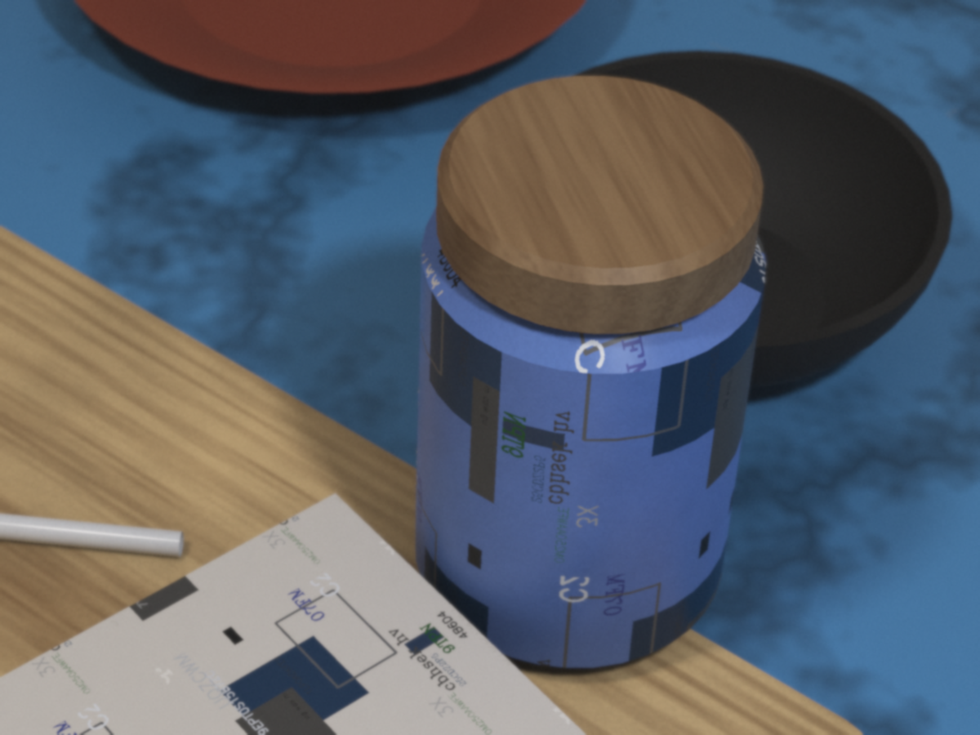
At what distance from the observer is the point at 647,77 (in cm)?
58.3

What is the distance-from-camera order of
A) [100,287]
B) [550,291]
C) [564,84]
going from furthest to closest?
1. [100,287]
2. [564,84]
3. [550,291]

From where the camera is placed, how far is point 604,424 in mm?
440

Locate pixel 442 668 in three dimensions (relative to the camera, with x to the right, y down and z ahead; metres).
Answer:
(-0.009, 0.056, 0.470)

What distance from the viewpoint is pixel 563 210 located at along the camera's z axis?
43.2 centimetres

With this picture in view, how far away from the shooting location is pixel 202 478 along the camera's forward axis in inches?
20.74

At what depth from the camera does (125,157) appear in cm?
60.3

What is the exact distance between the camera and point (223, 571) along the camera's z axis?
48.5 cm

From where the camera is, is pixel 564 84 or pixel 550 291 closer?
pixel 550 291

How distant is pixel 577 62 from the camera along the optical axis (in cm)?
63.6

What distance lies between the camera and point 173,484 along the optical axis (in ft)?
1.723

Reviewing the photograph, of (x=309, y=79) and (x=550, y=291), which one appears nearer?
(x=550, y=291)

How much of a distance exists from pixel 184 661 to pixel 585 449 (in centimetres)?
8.7

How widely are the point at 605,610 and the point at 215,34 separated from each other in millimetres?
222

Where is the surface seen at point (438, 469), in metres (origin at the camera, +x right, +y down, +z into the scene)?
(-0.010, 0.019, 0.470)

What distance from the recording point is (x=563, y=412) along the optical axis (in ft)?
1.440

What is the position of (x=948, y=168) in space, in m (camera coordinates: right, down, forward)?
(0.110, -0.048, 0.610)

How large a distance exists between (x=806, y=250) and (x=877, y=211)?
1.9cm

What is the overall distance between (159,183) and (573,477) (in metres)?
0.184

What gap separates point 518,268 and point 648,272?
22 mm

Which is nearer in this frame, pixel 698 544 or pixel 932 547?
pixel 698 544

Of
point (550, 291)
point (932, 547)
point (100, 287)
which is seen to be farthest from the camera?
point (100, 287)
